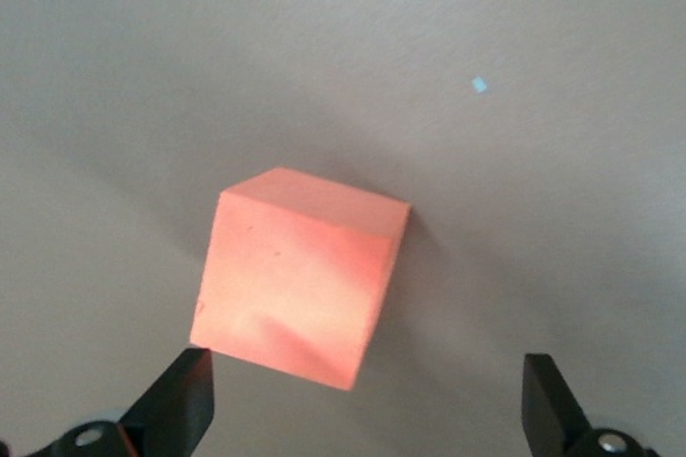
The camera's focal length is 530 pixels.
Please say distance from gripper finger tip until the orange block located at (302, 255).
1.9 inches
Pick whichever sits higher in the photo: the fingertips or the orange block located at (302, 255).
the orange block located at (302, 255)
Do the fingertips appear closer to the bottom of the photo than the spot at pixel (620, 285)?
yes
